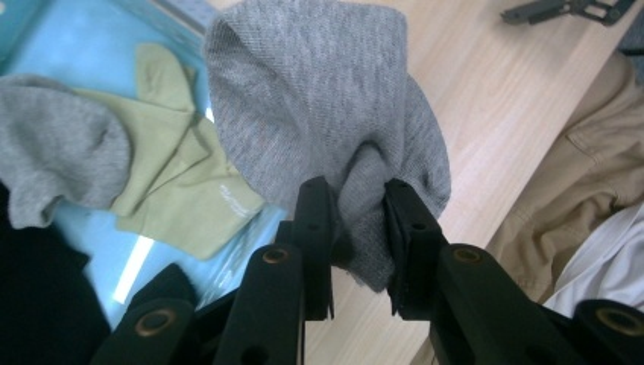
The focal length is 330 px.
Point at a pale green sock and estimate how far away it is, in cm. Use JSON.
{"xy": [183, 183], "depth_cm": 23.3}
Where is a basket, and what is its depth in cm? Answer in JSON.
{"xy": [47, 31], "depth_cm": 21.2}
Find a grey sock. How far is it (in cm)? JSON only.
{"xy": [319, 114], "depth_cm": 9.7}
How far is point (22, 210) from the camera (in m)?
0.189
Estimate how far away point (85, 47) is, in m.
0.217
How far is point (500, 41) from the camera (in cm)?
26.5
